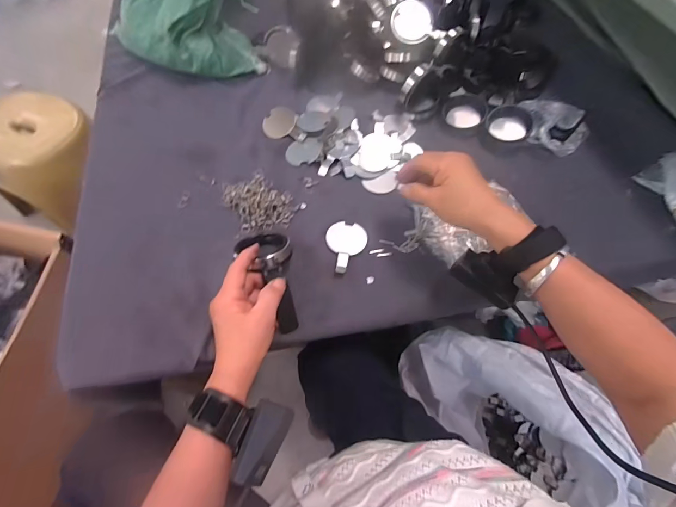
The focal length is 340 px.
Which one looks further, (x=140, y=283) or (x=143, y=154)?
(x=143, y=154)

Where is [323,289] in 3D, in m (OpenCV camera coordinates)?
(-0.019, 0.046, 0.437)

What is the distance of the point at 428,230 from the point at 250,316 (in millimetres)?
267

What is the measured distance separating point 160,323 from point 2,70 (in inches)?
65.30

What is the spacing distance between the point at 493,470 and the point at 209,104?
644 millimetres

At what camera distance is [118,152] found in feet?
1.642

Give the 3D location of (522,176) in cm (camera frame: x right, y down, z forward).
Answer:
(30.5, -12.7, 56.8)

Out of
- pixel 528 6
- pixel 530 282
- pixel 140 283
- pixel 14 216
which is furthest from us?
pixel 14 216

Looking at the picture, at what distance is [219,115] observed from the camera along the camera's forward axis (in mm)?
592

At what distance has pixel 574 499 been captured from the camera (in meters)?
0.471

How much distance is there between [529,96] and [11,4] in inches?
87.35

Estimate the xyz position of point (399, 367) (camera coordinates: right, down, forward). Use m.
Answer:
(0.108, 0.199, 0.600)

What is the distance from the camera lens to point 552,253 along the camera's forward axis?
1.070 feet

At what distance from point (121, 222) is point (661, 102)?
2.955 feet

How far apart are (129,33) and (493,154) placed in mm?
660

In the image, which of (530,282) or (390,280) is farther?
(390,280)

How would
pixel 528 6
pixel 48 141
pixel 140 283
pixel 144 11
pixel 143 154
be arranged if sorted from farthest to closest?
pixel 48 141 > pixel 528 6 > pixel 144 11 > pixel 143 154 > pixel 140 283

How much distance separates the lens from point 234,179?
0.512m

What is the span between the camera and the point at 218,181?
50.9 centimetres

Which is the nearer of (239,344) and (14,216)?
(239,344)

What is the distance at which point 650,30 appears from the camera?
592 millimetres

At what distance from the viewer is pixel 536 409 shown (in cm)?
46.5

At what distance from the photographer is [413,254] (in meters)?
0.463
